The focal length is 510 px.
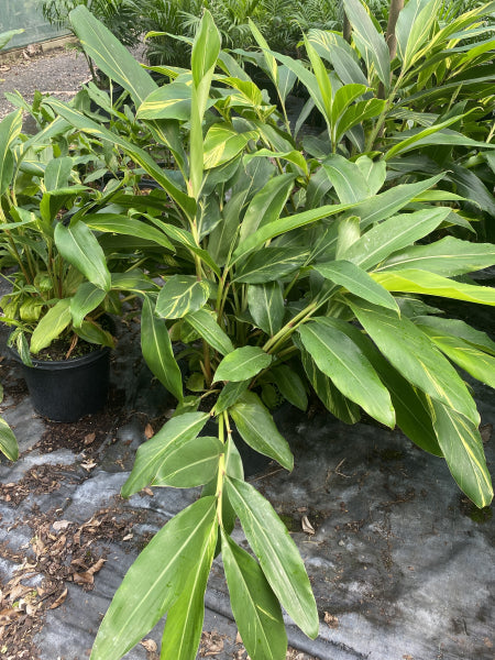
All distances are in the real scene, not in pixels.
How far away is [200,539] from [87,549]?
1.69 feet

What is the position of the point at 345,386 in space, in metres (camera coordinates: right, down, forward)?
(0.14, 0.08, 0.71)

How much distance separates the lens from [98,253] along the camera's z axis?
3.07 feet

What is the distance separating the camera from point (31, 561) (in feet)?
3.64

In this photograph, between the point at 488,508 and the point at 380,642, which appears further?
the point at 488,508

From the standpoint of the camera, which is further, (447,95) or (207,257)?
(447,95)

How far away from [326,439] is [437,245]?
0.69 metres

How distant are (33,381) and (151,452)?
64cm

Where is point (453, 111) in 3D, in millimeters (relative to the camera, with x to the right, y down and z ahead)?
(471, -499, 1168)

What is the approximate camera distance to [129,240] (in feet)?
3.60

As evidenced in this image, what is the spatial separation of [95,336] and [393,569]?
867 millimetres

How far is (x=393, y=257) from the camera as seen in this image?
87 cm

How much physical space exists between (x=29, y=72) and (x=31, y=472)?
413cm

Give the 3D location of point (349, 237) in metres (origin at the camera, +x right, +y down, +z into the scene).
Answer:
(0.17, -0.16, 0.86)

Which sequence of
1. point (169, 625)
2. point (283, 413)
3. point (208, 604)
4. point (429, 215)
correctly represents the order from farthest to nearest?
point (283, 413) → point (208, 604) → point (429, 215) → point (169, 625)

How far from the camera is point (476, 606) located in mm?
1027

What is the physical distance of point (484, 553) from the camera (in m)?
1.12

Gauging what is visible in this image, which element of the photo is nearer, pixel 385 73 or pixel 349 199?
pixel 349 199

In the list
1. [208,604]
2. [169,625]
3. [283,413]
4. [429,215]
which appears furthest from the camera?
[283,413]

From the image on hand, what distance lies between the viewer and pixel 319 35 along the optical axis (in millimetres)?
1355

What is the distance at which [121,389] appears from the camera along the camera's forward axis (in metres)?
1.54

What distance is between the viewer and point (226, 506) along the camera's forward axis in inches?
32.8

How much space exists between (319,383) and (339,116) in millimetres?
564
